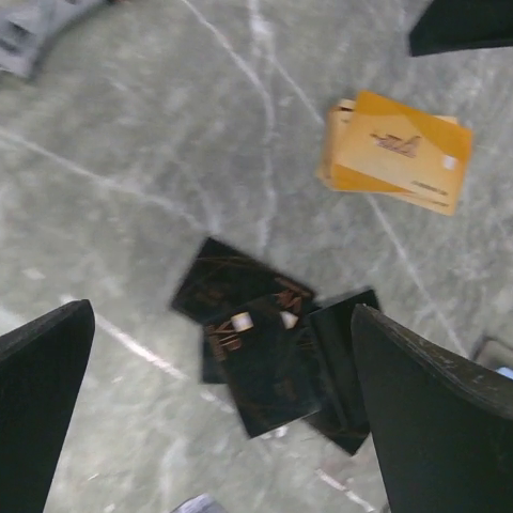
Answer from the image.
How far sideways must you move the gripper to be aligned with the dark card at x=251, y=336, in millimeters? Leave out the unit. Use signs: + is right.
+14
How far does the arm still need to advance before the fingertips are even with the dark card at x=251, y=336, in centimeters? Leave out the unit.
7.6
